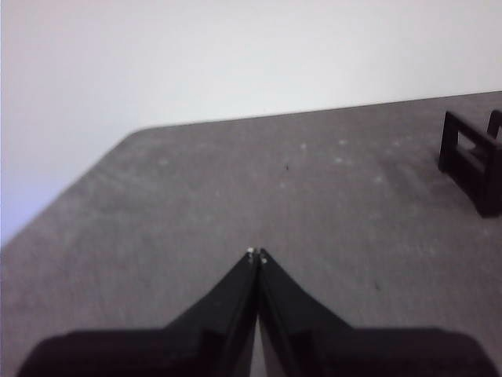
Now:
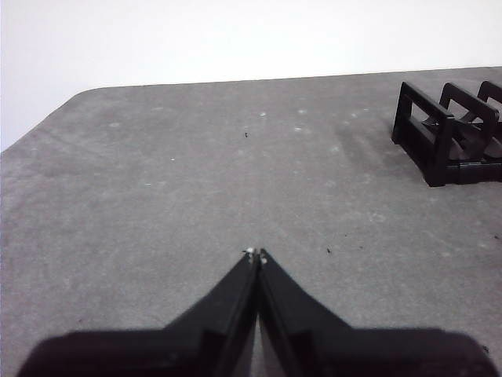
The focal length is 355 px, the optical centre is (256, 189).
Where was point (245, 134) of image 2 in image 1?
[287, 167]
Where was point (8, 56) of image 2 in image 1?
[69, 103]
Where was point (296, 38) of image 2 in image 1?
[335, 70]
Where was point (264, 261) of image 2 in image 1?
on the gripper
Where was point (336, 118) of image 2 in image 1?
[379, 148]
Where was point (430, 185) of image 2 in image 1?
[482, 217]
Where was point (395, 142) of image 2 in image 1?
[442, 171]
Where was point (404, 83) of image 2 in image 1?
[448, 112]
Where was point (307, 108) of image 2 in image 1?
[349, 139]
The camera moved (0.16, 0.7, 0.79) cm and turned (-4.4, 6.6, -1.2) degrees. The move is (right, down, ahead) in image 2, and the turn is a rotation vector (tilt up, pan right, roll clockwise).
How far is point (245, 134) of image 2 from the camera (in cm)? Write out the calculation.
In image 1: (287, 167)
Lens distortion: small
Without the rotation = (287, 167) rotated by (4.4, -6.6, 1.2) degrees = (247, 140)
Shift in y = 140 - 134 = 6 px, too small to triangulate
Estimated depth ≈ 51.7 cm
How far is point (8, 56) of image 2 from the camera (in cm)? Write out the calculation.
In image 1: (69, 103)
Lens distortion: small
Without the rotation = (69, 103) rotated by (4.4, -6.6, 1.2) degrees = (10, 61)
Shift in y = 61 - 56 = 5 px, too small to triangulate
Estimated depth ≈ 68.9 cm
